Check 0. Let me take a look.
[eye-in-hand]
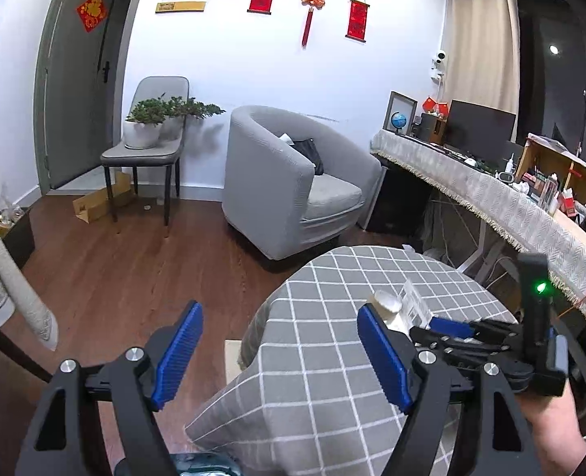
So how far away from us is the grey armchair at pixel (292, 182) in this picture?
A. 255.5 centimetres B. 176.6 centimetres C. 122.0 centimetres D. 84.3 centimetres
D. 84.3 centimetres

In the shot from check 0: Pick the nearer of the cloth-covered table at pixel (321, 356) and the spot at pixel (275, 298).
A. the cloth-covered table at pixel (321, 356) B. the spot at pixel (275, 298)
A. the cloth-covered table at pixel (321, 356)

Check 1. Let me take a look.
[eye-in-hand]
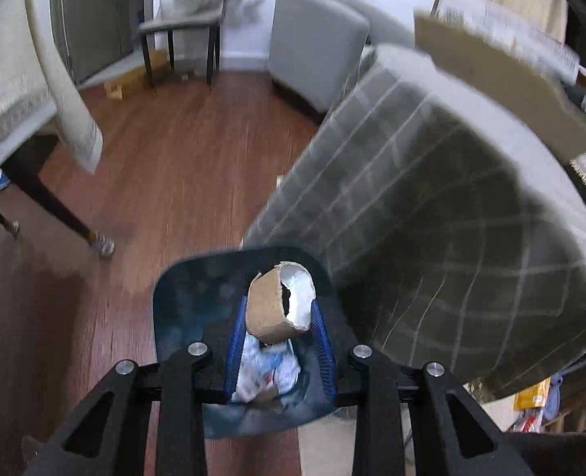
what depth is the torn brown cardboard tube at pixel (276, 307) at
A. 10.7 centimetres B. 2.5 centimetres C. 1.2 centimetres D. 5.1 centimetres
A. 10.7 centimetres

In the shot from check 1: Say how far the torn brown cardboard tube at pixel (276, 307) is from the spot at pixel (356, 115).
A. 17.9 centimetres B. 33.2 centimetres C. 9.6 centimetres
A. 17.9 centimetres

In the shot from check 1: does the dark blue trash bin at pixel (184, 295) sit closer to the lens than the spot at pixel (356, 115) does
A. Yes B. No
B. No

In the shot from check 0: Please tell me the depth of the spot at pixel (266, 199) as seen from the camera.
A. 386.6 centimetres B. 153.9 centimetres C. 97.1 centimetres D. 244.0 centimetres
C. 97.1 centimetres

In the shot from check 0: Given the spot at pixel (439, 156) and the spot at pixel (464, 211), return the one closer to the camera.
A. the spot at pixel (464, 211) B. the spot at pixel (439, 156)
B. the spot at pixel (439, 156)

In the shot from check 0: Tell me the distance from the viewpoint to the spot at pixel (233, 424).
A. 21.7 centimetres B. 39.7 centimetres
A. 21.7 centimetres

